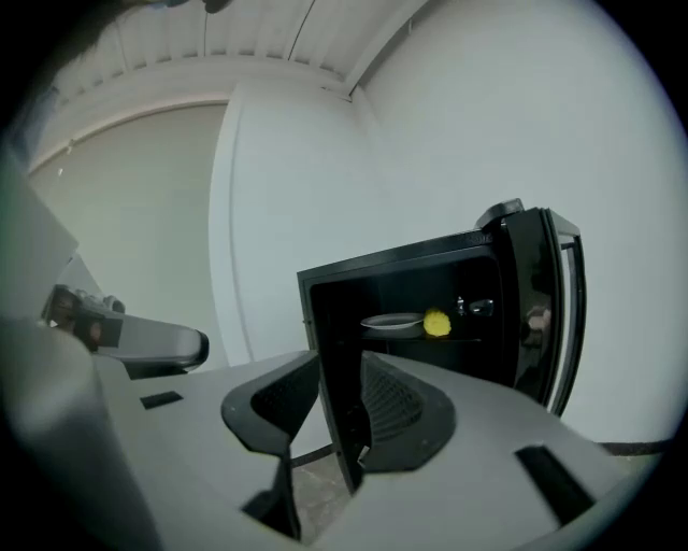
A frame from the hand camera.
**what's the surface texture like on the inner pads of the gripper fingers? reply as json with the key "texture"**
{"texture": "ridged"}

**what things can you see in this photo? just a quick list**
gripper, open black oven-like box, plate, bumpy yellow object, walls

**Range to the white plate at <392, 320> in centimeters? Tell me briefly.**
The camera is separated from the white plate at <392, 320> by 41.0 centimetres.

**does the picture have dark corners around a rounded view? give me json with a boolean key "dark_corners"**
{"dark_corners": true}

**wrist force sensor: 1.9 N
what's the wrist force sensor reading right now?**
1.9 N

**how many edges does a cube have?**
a cube has 12 edges.

